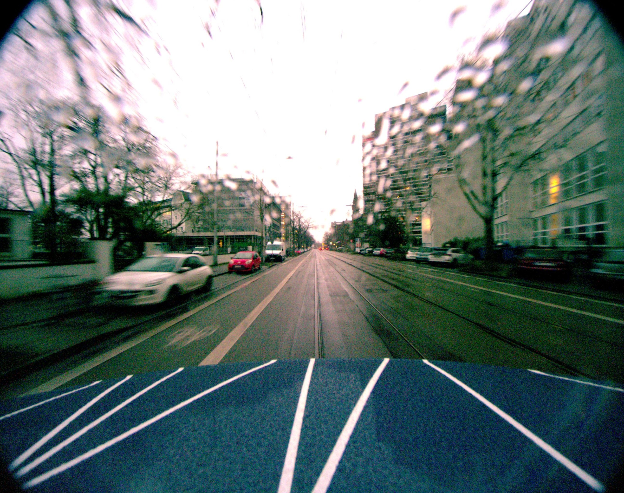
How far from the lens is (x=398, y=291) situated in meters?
8.25

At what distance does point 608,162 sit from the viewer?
521 inches

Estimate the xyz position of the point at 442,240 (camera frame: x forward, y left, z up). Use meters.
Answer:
(32.88, -19.36, 1.28)

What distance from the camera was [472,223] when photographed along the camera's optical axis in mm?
31153

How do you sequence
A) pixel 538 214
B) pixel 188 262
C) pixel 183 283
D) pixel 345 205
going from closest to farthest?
pixel 183 283 < pixel 188 262 < pixel 538 214 < pixel 345 205

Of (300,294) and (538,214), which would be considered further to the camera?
(538,214)

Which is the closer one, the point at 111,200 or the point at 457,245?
the point at 111,200

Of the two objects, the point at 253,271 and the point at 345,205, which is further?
the point at 345,205

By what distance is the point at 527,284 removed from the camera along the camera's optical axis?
9.61m

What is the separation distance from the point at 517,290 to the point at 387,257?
22232 mm

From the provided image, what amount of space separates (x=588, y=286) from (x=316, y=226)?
55.4m

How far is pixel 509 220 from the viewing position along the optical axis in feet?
79.1

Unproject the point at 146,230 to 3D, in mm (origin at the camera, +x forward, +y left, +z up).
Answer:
(15646, 11943, 1332)

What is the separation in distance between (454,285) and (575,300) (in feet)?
11.0

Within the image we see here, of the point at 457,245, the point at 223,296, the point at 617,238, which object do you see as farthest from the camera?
the point at 457,245

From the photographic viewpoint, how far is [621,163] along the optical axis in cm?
1301

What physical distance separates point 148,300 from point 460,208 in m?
37.3

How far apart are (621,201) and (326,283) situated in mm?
18464

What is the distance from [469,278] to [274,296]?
10424mm

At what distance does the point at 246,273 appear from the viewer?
46.2ft

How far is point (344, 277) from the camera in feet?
40.0

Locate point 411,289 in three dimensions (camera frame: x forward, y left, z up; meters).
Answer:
(8.62, -3.88, -1.59)

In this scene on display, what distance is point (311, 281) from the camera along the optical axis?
11060mm
